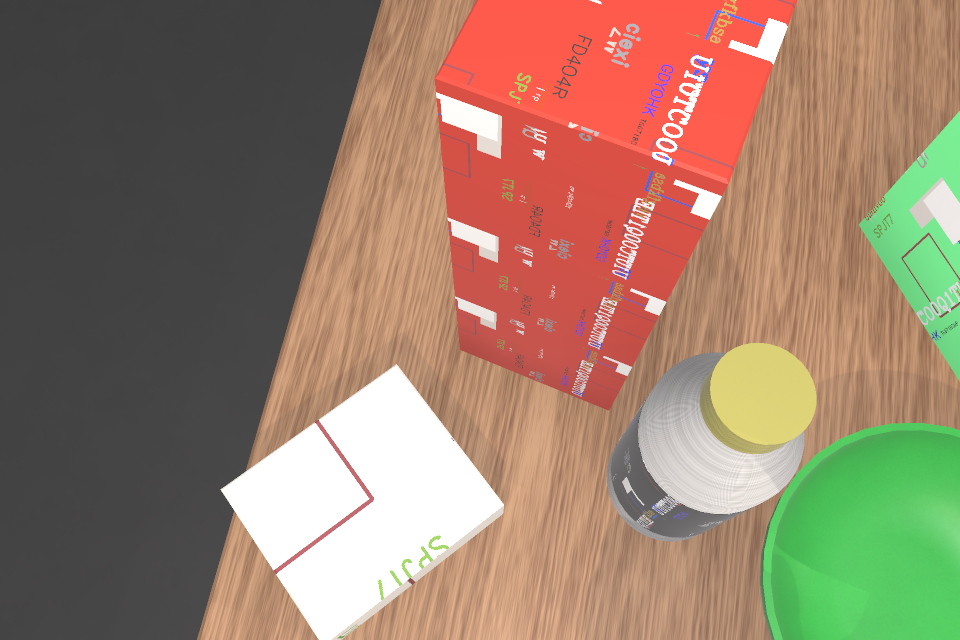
Input: The box seen at (589, 169) and the spot at (702, 387): which is further from the camera?
(1) the box seen at (589, 169)
(2) the spot at (702, 387)
Output: 2
Input: Need the camera-distance difference: the spot at (11, 433) minus the spot at (666, 179).
(1) 117.9 cm
(2) 82.8 cm
(3) 58.1 cm
Output: 2
Input: From the camera's point of view, is the spot at (9, 176) or the bottle seen at (712, 441) farther away?
(1) the bottle seen at (712, 441)
(2) the spot at (9, 176)
Output: 2
Input: distance from the spot at (415, 434) to the bottle seen at (712, 441)?
(1) 8.8 cm
(2) 13.8 cm
Output: 2
